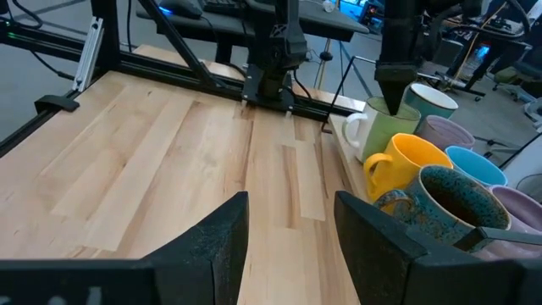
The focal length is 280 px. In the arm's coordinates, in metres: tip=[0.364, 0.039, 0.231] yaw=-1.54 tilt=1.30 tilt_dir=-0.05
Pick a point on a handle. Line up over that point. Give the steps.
Handle: at (356, 117)
Spot straight below the gripper: below the image
Error right in the image ≈ 0.179 m
Error up in the image ≈ 0.345 m
Image right, in the arm's axes = (cos(yaw), sin(yaw)) = (cos(-1.54), sin(-1.54)) = (0.031, -1.000)
Image up, in the arm's axes = (-sin(yaw), cos(yaw)) = (1.000, 0.031)
Move = error right × image right + error up × image up = 0.179 × (0.031, -1.000) + 0.345 × (1.000, 0.031) = (0.351, -0.168) m
Target = tip + move = (0.364, 0.039) + (0.351, -0.168) = (0.715, -0.129) m
Distance to move = √(0.351² + (-0.168)²) = 0.389 m
Lined up to begin with (within 0.02 m)? 0.389 ≥ 0.02, so no
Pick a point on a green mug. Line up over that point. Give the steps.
Green mug: at (367, 136)
Spot straight below the gripper: below the image
Error right in the image ≈ 0.194 m
Error up in the image ≈ 0.307 m
Image right, in the arm's axes = (cos(yaw), sin(yaw)) = (cos(-1.54), sin(-1.54)) = (0.031, -1.000)
Image up, in the arm's axes = (-sin(yaw), cos(yaw)) = (1.000, 0.031)
Move = error right × image right + error up × image up = 0.194 × (0.031, -1.000) + 0.307 × (1.000, 0.031) = (0.313, -0.184) m
Target = tip + move = (0.364, 0.039) + (0.313, -0.184) = (0.677, -0.145) m
Distance to move = √(0.313² + (-0.184)²) = 0.363 m
Lined up to begin with (within 0.02 m)? 0.363 ≥ 0.02, so no
